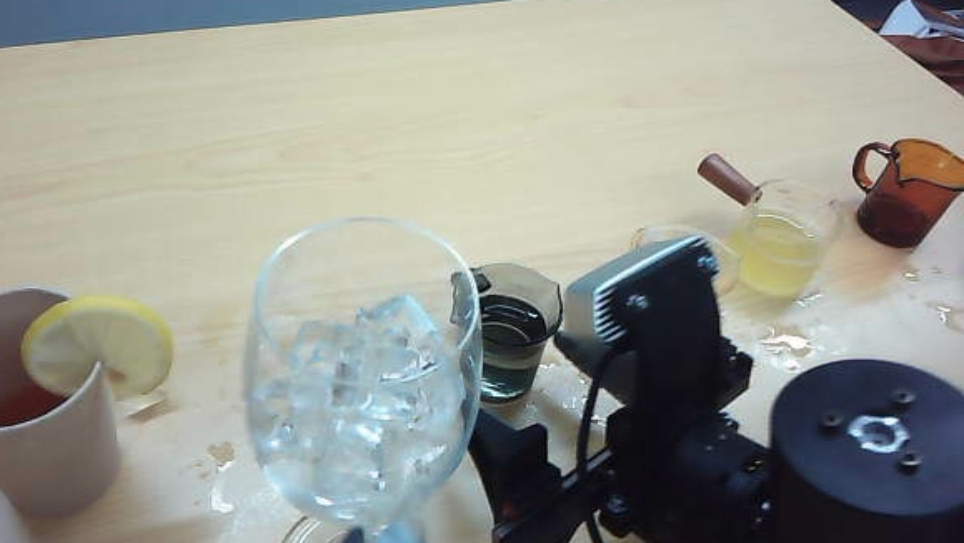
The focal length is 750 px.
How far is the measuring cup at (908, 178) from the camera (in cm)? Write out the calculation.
Actual size ≈ 8.0 cm
Edge pixels: (908, 139), (908, 247)
Size in pixels = 247 - 139 = 108 px
Distance from the camera = focal length × actual size / size in pixels = 750 × 8.0 / 108 = 55.6 cm
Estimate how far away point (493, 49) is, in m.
0.713
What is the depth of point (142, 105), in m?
0.596
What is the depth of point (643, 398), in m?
0.304
